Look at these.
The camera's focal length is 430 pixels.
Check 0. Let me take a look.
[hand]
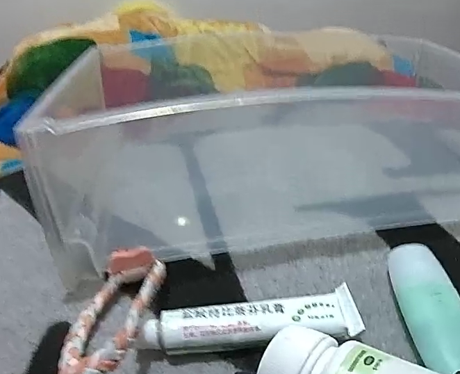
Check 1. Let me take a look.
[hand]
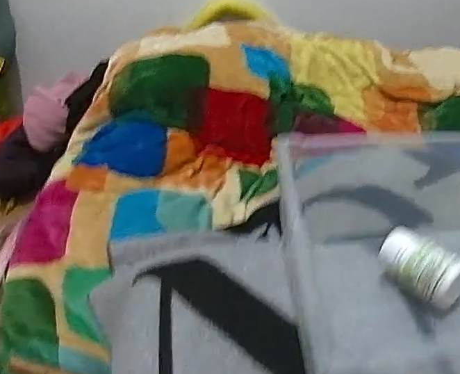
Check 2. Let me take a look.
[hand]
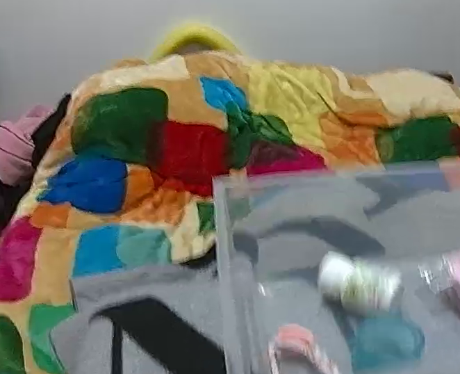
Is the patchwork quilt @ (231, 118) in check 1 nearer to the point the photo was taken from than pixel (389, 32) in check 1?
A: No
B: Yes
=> B
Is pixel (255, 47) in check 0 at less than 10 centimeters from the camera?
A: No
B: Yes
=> A
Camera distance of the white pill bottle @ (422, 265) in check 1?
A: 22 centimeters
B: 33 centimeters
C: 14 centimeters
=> A
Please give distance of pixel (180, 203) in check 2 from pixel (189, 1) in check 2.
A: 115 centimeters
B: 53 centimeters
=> A
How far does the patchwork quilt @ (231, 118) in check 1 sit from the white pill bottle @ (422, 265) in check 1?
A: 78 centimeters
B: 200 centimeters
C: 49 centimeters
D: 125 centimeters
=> C
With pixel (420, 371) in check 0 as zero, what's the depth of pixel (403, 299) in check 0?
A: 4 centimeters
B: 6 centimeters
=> B
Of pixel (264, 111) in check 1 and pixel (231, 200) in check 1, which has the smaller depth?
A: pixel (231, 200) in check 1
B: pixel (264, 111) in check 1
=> A
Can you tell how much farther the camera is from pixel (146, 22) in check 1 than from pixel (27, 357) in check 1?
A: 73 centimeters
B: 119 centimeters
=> B
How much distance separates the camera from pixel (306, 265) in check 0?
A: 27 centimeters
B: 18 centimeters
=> B
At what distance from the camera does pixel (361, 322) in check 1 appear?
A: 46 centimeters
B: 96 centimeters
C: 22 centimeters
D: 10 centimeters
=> C
